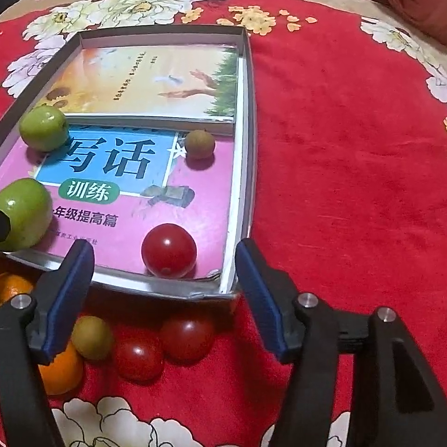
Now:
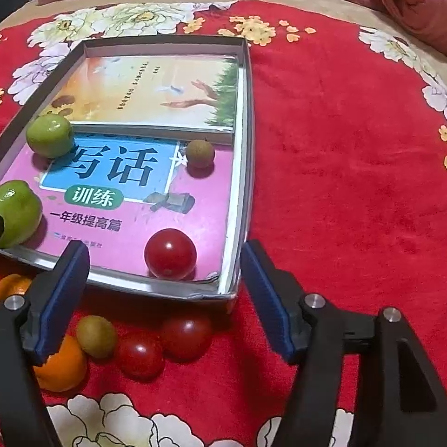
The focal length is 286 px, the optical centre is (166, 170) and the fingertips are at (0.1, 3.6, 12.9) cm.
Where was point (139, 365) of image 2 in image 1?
[137, 368]
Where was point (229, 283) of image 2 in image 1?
[231, 281]
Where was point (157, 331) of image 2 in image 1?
[156, 333]
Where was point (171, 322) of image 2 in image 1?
[171, 322]
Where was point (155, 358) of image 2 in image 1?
[154, 361]
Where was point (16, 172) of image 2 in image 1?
[10, 167]
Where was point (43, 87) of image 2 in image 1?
[37, 79]
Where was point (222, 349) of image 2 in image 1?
[225, 350]
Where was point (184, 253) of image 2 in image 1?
[184, 249]
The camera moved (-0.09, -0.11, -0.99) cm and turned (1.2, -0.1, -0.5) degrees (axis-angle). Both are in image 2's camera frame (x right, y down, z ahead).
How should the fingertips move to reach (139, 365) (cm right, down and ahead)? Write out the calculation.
Match in image 1: (137, 368)
Lens distortion: too large to triangulate
Depth ≈ 13.2 cm
Right of the camera ≈ -1.5 cm
Down from the camera ≈ 10.9 cm
Offset = (right, down, depth) - fingertips = (-1.5, 10.9, 13.2) - (0.1, 3.6, 12.9) = (-1.6, 7.3, 0.3) cm
Between the fingers? no
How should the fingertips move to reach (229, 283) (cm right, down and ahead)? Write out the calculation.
Match in image 1: (231, 281)
Lens distortion: too large to triangulate
Depth ≈ 15.5 cm
Right of the camera ≈ 3.6 cm
Down from the camera ≈ 6.6 cm
Offset = (right, down, depth) - fingertips = (3.6, 6.6, 15.5) - (0.1, 3.6, 12.9) = (3.5, 3.0, 2.6) cm
Between the fingers? no
